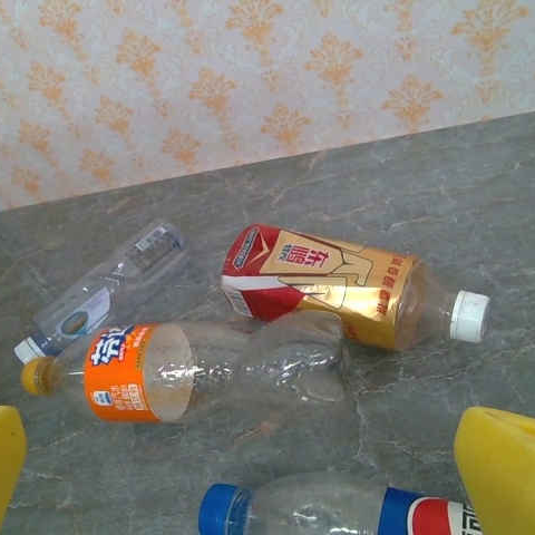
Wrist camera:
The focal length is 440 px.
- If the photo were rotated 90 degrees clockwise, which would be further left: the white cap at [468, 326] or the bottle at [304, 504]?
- the bottle
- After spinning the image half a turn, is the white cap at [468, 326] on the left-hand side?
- yes
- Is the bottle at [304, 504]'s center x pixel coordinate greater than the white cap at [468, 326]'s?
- no
